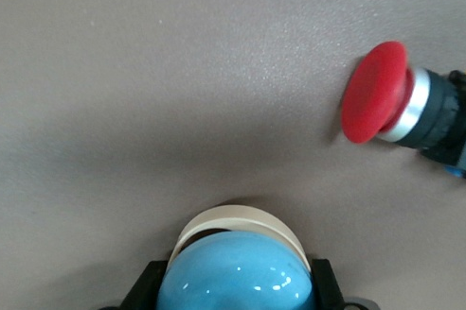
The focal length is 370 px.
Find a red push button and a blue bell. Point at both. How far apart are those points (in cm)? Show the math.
Red push button: pixel (450, 116), depth ≈ 12.2 cm
Blue bell: pixel (237, 301), depth ≈ 11.6 cm
Gap in the image plane ≈ 9.3 cm
Depth gap = 12.2 − 11.6 = 0.6 cm
Straight-line distance = √(gap in the image plane² + depth gap²) = √(9.3² + 0.6²) = 9.3 cm
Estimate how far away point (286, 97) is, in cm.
14.9
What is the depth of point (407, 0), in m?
0.147
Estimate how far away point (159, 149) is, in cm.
15.0
